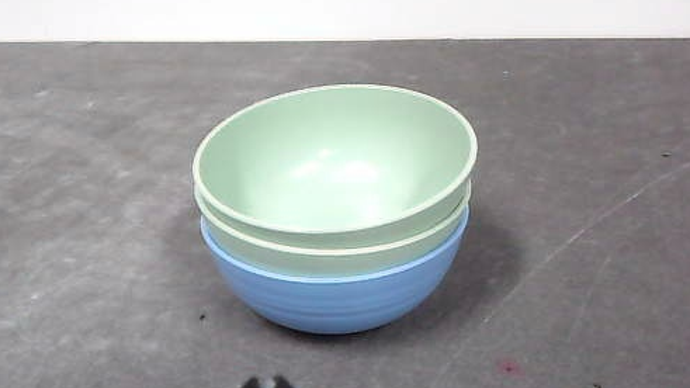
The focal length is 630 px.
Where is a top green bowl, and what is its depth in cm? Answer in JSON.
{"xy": [332, 166], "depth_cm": 36.2}
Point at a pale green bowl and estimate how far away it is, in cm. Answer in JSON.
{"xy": [273, 257], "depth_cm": 27.3}
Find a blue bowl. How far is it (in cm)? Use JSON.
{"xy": [347, 304], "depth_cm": 28.3}
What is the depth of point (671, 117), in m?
0.49
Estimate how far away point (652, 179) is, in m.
0.42
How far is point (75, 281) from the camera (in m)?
0.39
